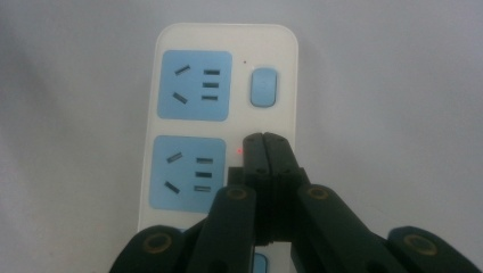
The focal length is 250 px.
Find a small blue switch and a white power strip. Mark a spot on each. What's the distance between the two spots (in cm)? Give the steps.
Small blue switch: at (263, 75), depth ≈ 11.4 cm
White power strip: at (223, 84), depth ≈ 11.6 cm
Offset in the image plane ≈ 1.9 cm
Depth offset = 11.6 - 11.4 = 0.2 cm
Distance = √(offset in the image plane² + depth offset²) = √(1.9² + 0.2²) = 1.9 cm
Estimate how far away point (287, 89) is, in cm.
11.4
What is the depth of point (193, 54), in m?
0.119
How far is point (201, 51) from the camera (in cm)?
11.9
